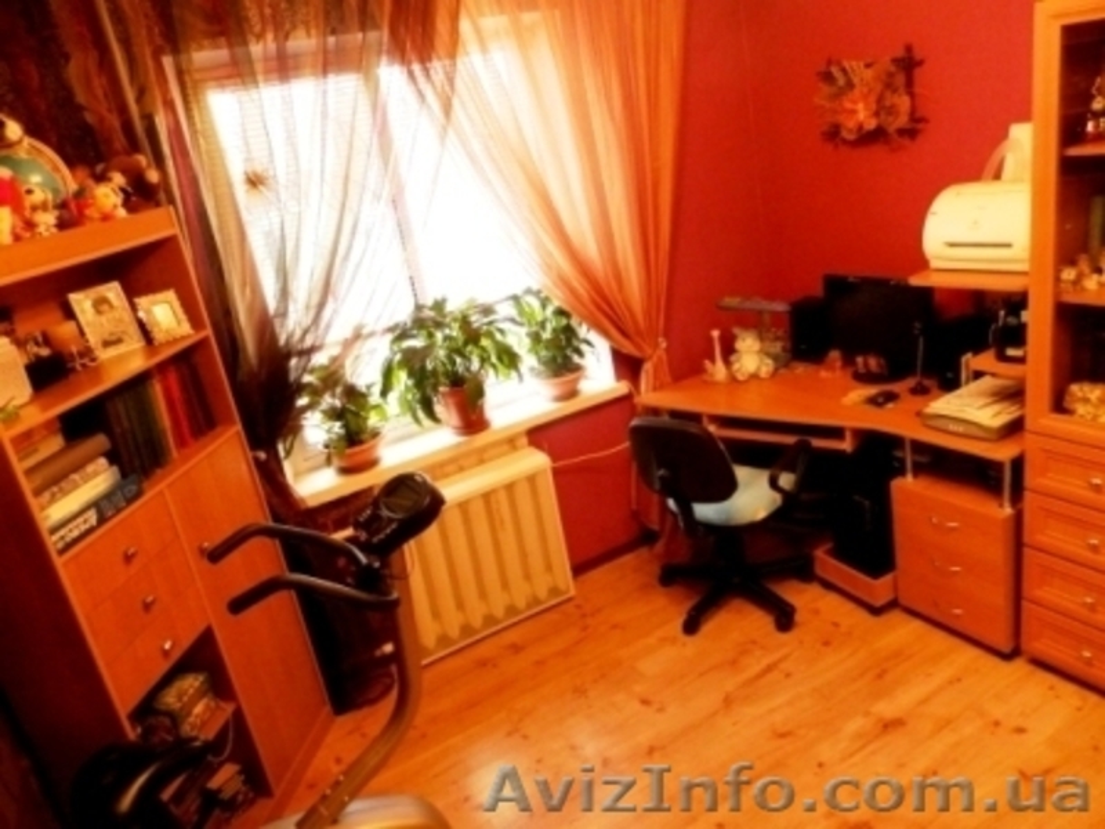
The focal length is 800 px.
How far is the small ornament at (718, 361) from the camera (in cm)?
360.2
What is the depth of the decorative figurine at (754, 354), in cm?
352.1
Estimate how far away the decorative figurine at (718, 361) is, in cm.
360.2
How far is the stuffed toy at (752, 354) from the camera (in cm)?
352.1
